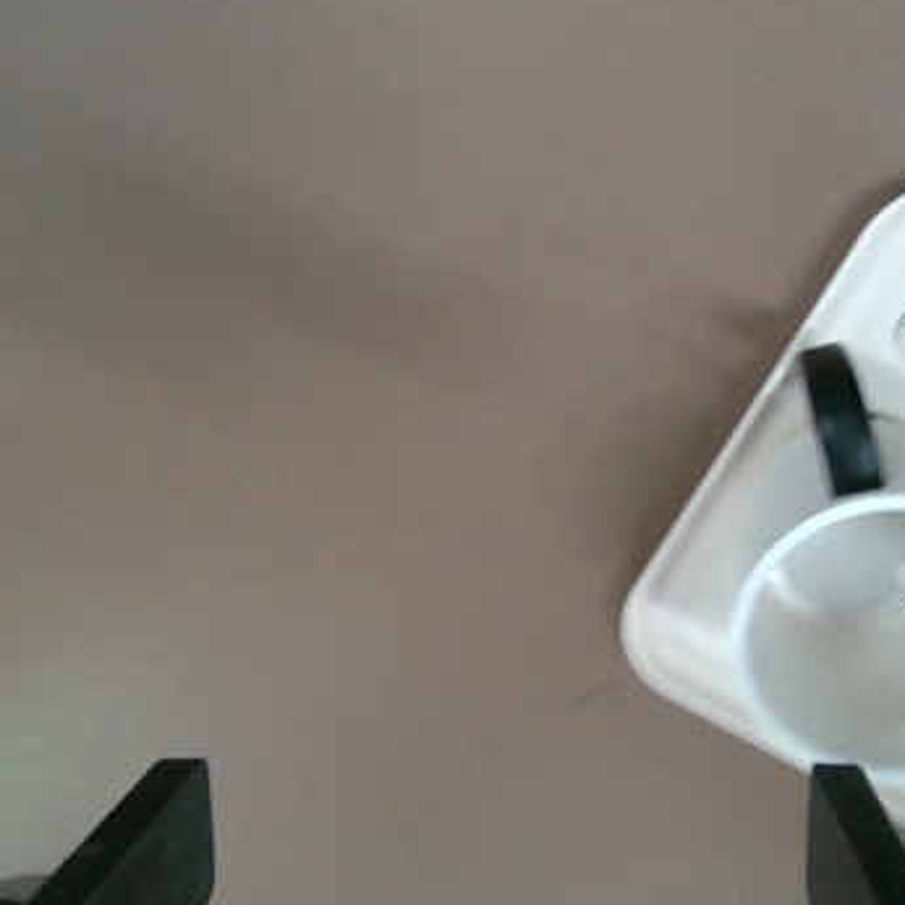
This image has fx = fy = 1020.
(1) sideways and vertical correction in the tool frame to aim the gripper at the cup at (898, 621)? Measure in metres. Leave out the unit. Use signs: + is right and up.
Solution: (0.132, -0.027)
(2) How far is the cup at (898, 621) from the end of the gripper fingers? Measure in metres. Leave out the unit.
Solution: 0.254
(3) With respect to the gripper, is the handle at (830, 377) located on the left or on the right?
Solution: right
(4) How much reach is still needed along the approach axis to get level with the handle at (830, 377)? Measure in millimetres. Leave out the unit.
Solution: 149
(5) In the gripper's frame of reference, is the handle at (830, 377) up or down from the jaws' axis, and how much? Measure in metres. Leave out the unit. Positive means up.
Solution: 0.066
